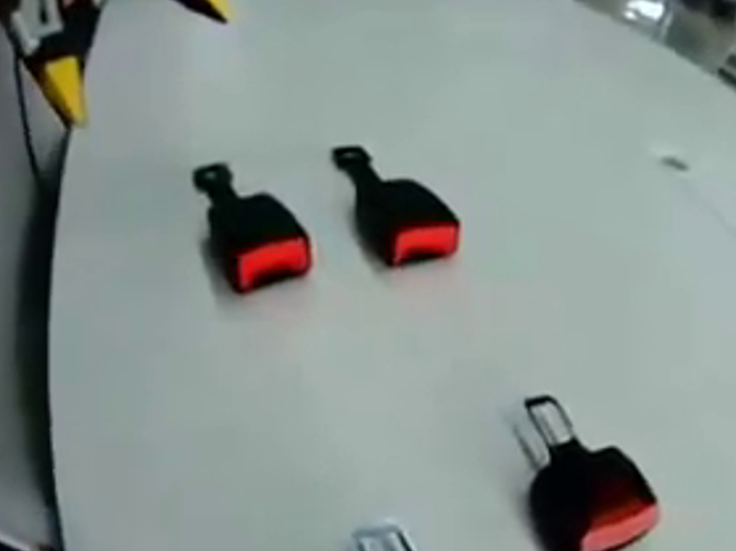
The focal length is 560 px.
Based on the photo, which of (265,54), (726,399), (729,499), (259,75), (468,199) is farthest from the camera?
(265,54)

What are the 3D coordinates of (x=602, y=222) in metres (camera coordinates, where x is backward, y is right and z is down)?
(-0.428, 0.189, -0.049)

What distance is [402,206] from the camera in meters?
0.36

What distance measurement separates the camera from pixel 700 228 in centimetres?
45.6

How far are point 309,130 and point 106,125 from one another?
0.20m

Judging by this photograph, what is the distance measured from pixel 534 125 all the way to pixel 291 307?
0.37 m

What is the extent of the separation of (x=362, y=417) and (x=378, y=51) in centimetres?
56.4

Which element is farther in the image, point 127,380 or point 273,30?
point 273,30

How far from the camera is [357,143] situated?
47.9 centimetres

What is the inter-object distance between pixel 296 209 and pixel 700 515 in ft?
1.05

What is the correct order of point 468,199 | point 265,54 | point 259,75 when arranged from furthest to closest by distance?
1. point 265,54
2. point 259,75
3. point 468,199

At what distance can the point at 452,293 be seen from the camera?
339 mm

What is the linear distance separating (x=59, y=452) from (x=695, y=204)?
565mm

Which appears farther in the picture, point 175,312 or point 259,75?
point 259,75

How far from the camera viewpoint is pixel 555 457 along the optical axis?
0.24 meters

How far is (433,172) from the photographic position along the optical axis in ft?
1.48

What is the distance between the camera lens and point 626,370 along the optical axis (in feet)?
1.00

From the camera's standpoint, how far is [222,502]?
0.736ft

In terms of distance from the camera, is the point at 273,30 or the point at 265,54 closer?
the point at 265,54

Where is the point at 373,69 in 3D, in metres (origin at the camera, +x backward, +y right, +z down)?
(-0.632, 0.000, -0.246)

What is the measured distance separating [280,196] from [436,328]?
163 mm

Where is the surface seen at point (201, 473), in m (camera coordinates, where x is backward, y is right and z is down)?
(-0.234, -0.077, 0.086)

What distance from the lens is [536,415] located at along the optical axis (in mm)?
271
